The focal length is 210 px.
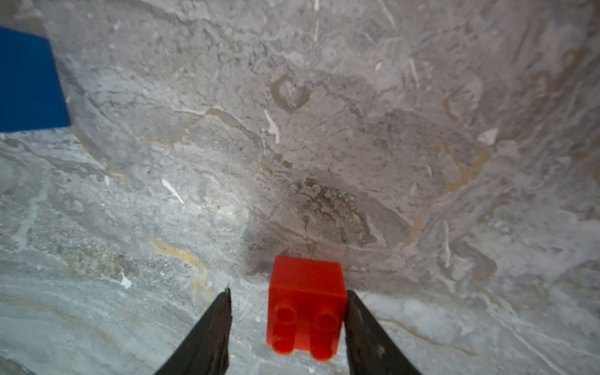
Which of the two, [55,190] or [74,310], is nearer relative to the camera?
[55,190]

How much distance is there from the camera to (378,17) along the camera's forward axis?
0.072m

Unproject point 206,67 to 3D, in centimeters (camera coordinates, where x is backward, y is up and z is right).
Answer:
(-8.2, 4.3, -3.2)

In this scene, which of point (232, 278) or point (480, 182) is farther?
point (232, 278)

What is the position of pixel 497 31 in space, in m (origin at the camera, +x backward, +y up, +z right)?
(-0.071, 0.048, 0.071)

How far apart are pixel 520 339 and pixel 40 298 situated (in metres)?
0.279

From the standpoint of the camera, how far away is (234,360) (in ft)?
0.441

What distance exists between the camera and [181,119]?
0.089 m

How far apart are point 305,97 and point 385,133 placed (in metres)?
0.035

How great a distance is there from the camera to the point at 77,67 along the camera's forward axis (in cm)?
8.7

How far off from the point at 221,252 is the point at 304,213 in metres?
0.048

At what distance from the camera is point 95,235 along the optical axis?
0.113m

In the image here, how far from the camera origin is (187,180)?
98 millimetres

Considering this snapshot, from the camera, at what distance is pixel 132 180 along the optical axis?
101 millimetres

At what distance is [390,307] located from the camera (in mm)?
111

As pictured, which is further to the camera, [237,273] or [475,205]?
[237,273]

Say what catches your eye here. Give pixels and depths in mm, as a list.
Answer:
- counter (324, 130): 86 mm
- small red lego brick (307, 305): 85 mm

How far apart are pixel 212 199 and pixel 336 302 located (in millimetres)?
69
